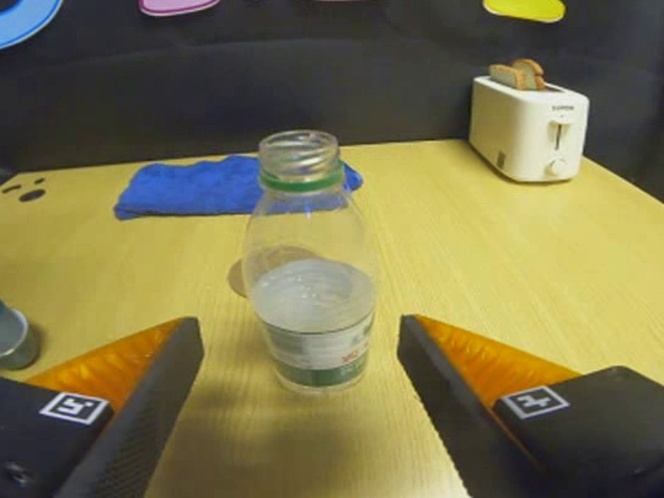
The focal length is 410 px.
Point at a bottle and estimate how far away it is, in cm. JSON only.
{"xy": [311, 264], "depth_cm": 18.0}
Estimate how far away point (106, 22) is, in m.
0.568
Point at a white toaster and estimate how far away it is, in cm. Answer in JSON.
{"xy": [530, 121], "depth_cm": 50.3}
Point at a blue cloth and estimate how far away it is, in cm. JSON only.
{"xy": [202, 188], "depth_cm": 58.1}
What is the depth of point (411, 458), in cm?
20.4
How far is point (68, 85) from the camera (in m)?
0.637
